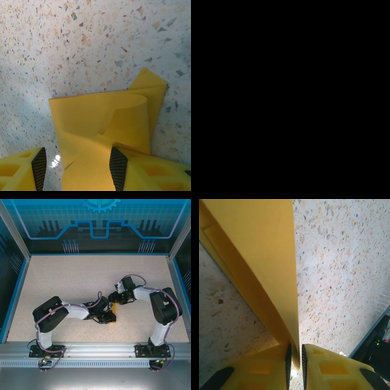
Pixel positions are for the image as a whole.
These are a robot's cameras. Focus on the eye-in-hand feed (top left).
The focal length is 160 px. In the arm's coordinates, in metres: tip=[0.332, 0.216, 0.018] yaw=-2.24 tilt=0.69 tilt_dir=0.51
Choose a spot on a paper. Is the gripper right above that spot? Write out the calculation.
Paper: pixel (108, 115)
Spot straight below the gripper: (88, 147)
Gap right in the image: about 0.014 m
Gap up in the image: about 0.025 m
Image right, in the arm's axes = (cos(yaw), sin(yaw)) = (cos(-2.24), sin(-2.24)) = (-0.620, -0.784)
Image up, in the arm's axes = (-sin(yaw), cos(yaw)) = (0.784, -0.620)
Move = gap right * image right + gap up * image up = 0.014 * (-0.620, -0.784) + 0.025 * (0.784, -0.620) = (0.011, -0.026) m
New position = tip + move = (0.332, 0.216) + (0.011, -0.026) = (0.343, 0.190) m
Length of the move = sqrt(0.011^2 + (-0.026)^2) = 0.028 m
Lined up (within 0.02 m)? 0.028 >= 0.02, so no
